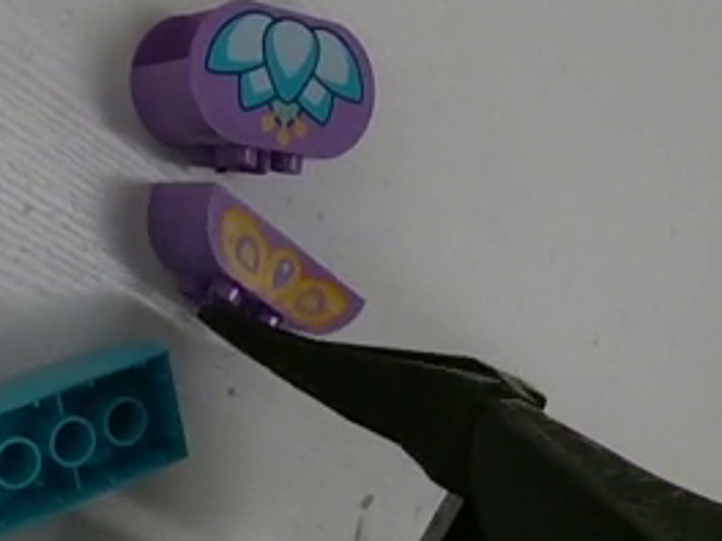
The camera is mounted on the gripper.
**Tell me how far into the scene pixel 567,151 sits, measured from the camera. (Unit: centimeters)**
41.9

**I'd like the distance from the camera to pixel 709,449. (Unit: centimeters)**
49.7

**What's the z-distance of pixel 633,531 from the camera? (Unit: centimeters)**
10.1

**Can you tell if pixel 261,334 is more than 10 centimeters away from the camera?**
Yes.

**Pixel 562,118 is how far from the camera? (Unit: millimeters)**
415

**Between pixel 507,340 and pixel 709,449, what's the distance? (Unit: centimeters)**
14.6

